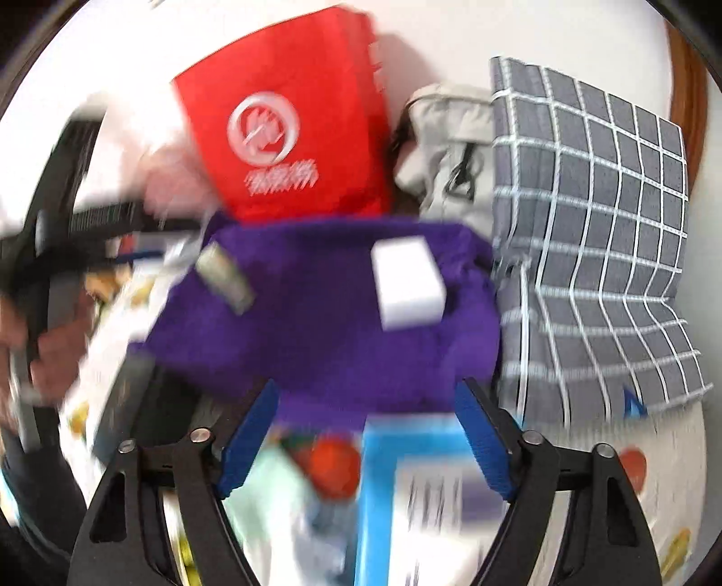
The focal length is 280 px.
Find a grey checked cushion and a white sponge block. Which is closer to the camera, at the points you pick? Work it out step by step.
Grey checked cushion: at (590, 192), depth ~ 16.6 cm
White sponge block: at (409, 286), depth ~ 21.9 cm
Depths: 16.6 < 21.9
Closer: grey checked cushion
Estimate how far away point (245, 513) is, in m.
0.139
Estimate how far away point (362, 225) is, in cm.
29.7
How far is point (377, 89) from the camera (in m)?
0.242
